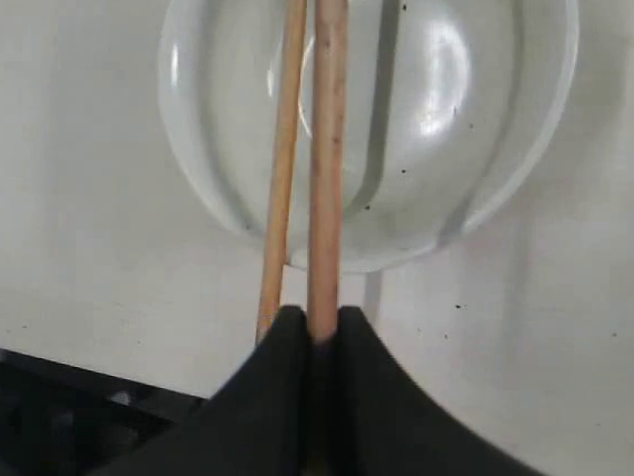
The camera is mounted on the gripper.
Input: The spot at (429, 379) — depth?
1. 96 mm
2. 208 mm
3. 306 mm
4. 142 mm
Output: 2
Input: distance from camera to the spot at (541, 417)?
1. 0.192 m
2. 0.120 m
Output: 1
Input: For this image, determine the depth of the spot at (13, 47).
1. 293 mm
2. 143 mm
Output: 1
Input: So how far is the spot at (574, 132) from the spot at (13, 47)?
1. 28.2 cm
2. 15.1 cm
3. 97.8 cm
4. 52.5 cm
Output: 1
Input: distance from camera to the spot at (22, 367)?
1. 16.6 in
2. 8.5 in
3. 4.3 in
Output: 1
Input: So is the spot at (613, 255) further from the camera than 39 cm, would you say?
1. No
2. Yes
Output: 1
